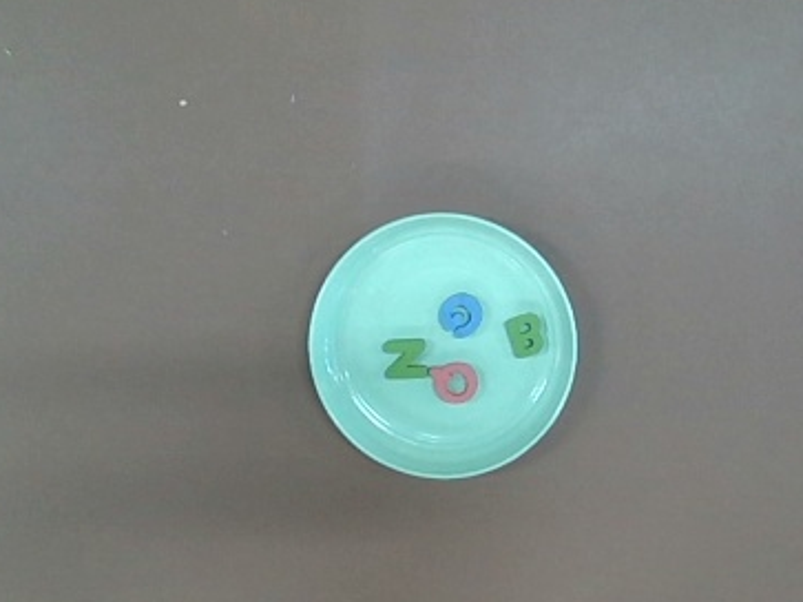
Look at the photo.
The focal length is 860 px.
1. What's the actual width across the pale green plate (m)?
roughly 0.198 m
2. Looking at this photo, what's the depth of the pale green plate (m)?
Around 0.652 m.
